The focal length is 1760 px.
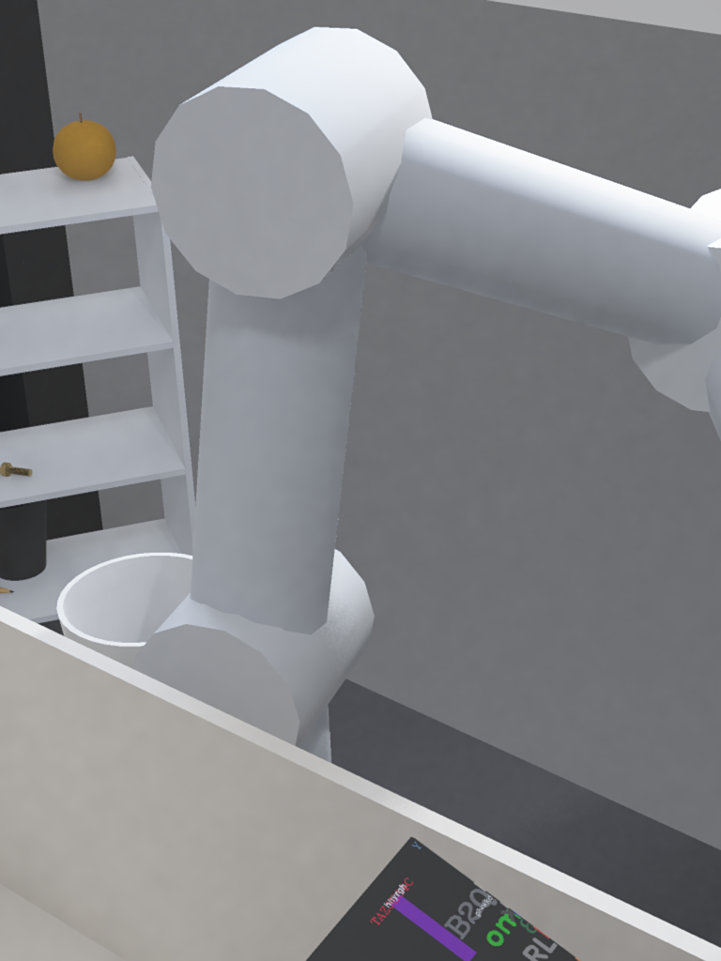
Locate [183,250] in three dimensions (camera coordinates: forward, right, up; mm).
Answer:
(669, -67, 88)

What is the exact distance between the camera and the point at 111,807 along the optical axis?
77.3 centimetres

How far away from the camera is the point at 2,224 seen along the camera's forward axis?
67.55 inches

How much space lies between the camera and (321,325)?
690 mm

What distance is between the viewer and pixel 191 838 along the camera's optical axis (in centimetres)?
74.1

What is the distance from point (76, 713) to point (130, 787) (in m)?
0.040

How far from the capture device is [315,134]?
0.626 m

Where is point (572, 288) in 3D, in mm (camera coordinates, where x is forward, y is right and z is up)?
(740, 89, 81)

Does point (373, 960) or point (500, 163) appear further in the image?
point (500, 163)

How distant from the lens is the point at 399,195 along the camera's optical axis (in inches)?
26.59

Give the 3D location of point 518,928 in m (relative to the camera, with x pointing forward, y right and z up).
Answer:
(0.473, 0.043, -0.121)

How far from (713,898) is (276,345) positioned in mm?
359

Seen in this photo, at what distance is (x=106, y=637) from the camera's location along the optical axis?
934mm

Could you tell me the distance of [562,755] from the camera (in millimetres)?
2158

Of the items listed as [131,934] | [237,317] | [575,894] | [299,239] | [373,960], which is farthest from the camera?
[131,934]

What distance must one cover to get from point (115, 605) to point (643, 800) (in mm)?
1271

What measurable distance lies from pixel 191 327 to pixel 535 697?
1.386 m

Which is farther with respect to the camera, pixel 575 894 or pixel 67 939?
pixel 67 939

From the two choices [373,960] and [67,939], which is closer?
[373,960]

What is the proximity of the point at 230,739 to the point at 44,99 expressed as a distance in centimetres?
165.9

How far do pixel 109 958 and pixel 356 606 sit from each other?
0.201 meters

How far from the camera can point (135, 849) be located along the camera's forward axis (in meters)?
0.773

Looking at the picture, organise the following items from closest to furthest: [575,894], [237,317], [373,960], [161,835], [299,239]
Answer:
1. [373,960]
2. [575,894]
3. [299,239]
4. [237,317]
5. [161,835]
